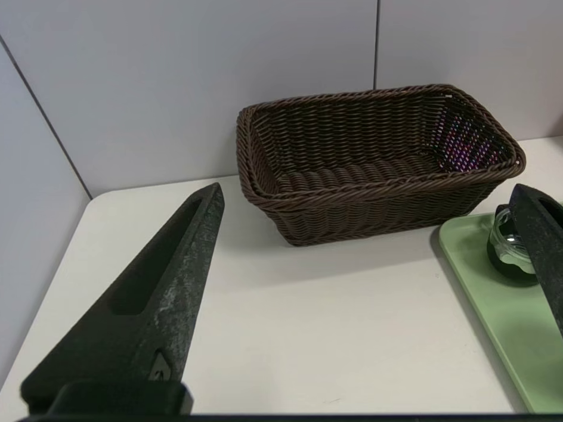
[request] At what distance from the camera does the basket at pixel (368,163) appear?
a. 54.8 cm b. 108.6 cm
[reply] a
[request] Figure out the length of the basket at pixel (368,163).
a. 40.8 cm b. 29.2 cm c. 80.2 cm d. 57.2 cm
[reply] b
